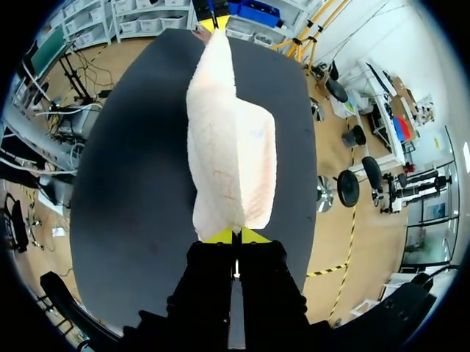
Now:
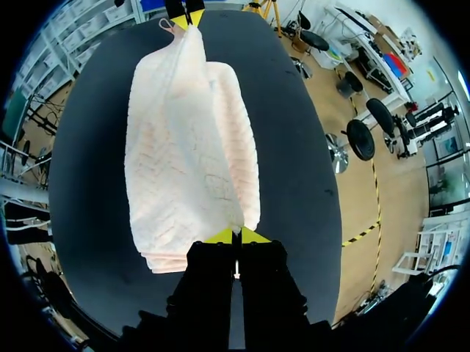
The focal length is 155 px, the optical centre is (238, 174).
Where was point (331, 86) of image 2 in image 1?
[338, 133]
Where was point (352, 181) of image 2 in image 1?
[331, 222]
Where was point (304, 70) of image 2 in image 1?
[318, 113]
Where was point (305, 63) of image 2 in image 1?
[322, 107]
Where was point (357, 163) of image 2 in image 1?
[339, 207]
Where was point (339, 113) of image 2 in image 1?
[337, 160]
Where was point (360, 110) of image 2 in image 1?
[357, 161]
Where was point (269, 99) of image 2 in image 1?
[290, 150]
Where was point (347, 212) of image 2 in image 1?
[319, 247]
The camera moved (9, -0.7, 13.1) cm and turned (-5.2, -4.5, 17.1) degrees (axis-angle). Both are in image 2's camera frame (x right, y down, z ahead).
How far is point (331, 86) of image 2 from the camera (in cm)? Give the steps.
In image 1: (338, 133)
Lens distortion: too large to triangulate
Depth ≈ 128.6 cm
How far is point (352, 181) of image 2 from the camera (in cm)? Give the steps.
In image 1: (331, 222)
Lens distortion: too large to triangulate
Depth ≈ 109.9 cm
